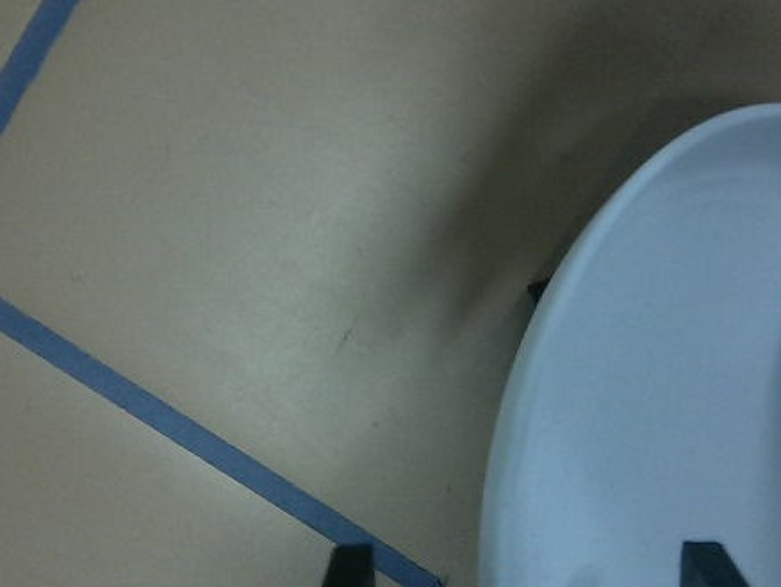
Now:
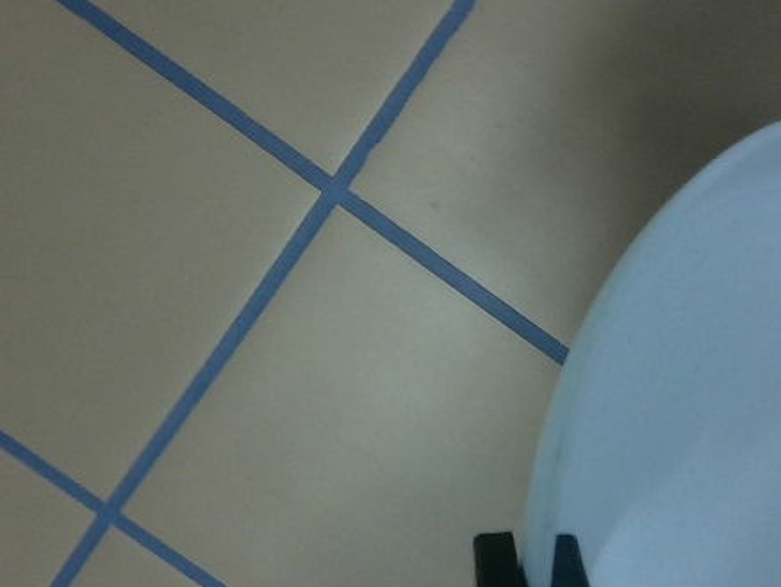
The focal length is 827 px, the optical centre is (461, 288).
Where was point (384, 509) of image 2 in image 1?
out of view
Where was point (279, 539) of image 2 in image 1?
out of view
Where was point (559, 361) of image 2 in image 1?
[294, 508]
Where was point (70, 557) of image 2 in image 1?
out of view
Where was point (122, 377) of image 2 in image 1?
out of view
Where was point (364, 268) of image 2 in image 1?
out of view
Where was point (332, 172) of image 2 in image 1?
out of view
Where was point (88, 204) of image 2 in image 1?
out of view
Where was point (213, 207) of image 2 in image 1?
out of view
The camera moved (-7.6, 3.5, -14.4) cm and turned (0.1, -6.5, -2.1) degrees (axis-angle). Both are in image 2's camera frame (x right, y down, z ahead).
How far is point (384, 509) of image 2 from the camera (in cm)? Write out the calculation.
In image 1: out of view, so can't triangulate
Depth by eye ≈ 44.8 cm
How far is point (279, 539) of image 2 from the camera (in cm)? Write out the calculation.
In image 1: out of view, so can't triangulate
Depth by eye ≈ 45.7 cm
